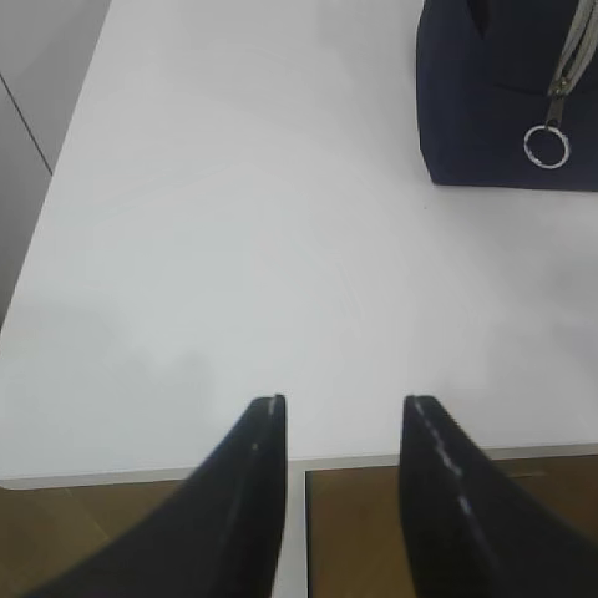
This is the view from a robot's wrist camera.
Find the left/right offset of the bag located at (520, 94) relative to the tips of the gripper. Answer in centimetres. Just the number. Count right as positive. +10.9
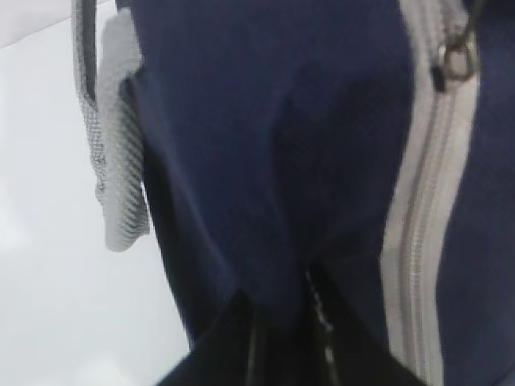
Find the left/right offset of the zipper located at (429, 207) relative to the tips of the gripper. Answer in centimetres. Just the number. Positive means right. +2.9
